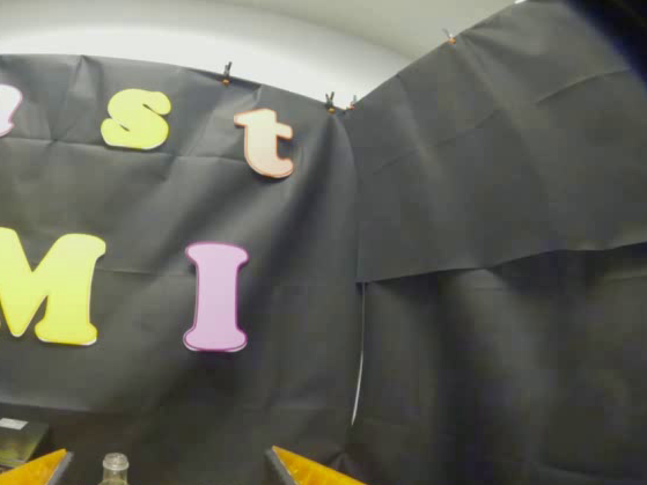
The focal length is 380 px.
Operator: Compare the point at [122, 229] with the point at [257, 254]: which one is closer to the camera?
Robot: The point at [122, 229].
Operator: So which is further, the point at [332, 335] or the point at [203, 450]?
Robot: The point at [332, 335].
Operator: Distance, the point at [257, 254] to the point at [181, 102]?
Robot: 63.5 centimeters.
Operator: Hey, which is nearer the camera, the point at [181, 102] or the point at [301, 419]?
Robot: The point at [301, 419].
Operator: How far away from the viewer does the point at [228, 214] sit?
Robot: 103.8 centimeters.
